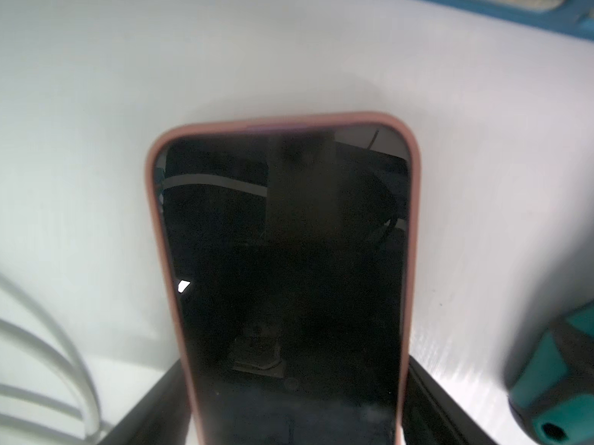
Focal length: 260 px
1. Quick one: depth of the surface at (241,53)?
6.9 cm
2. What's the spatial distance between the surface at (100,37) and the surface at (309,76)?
5.7 cm
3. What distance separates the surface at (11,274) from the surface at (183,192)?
7.1 cm
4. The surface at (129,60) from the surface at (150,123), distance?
1.6 cm
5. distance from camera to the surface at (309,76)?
7.0 cm
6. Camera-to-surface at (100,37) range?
6.8 cm
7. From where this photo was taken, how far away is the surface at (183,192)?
7.4 cm
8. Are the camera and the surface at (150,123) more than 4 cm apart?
yes
